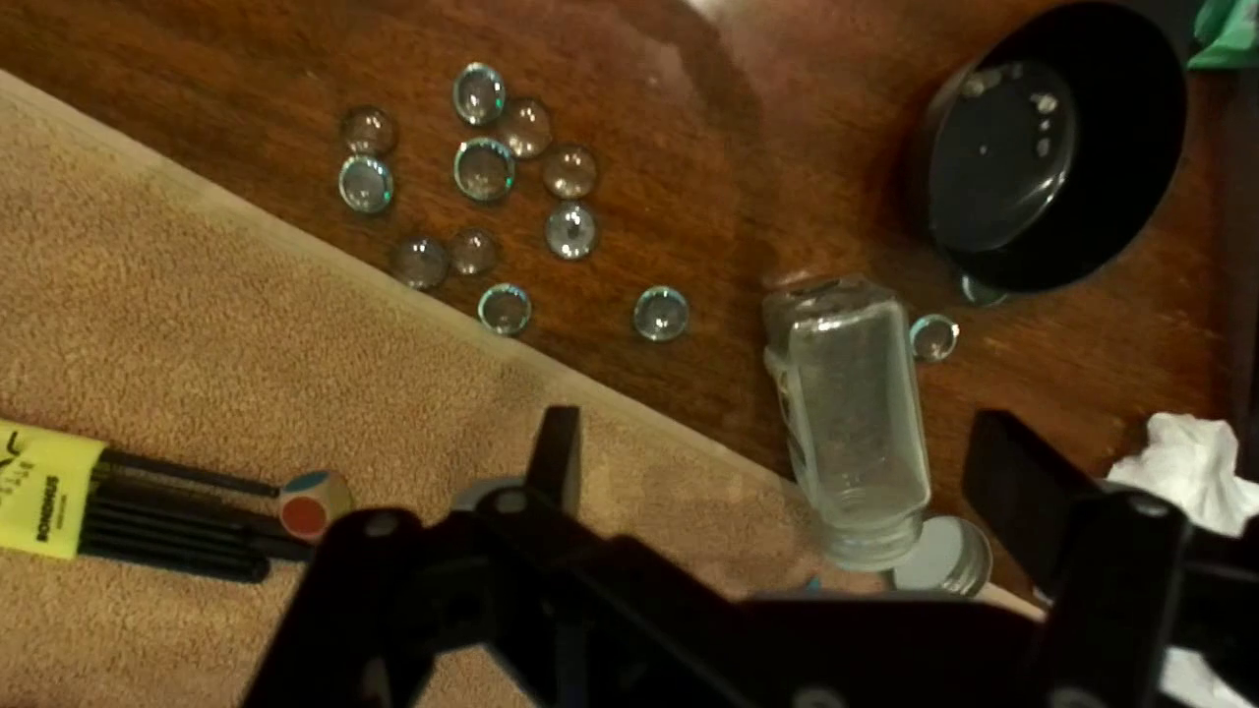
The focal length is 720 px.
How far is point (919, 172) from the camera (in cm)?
23.9
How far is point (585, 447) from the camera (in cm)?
28.2
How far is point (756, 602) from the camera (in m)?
0.099
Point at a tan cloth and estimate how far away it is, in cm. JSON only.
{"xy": [246, 394], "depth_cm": 27.2}
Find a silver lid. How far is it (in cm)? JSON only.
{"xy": [945, 559], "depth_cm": 30.2}
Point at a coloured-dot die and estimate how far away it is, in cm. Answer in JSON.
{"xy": [311, 507], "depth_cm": 26.5}
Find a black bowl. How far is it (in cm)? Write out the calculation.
Location: (1131, 147)
Endpoints: (986, 53), (1125, 247)
Span in the image = sqrt((1125 - 986)^2 + (247 - 53)^2) = 239 px
True span: about 8.1 cm
Depth = focal length * true span / span in the image = 720 * 8.1 / 239 = 24.4 cm
